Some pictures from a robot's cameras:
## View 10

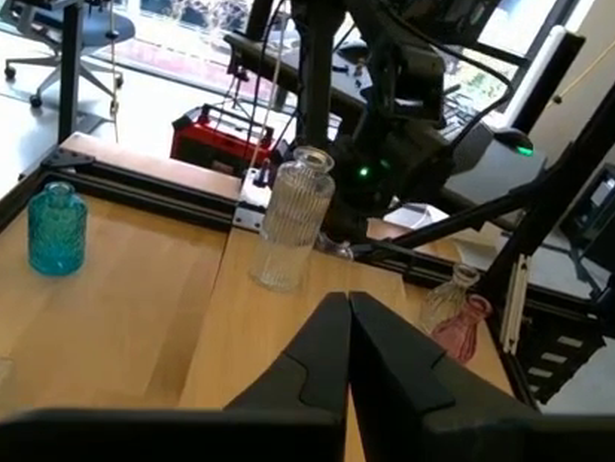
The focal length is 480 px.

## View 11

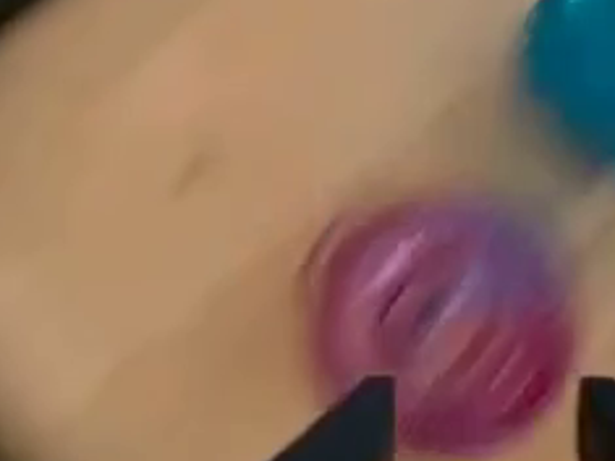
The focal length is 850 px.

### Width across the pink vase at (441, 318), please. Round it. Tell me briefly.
About 8 centimetres.

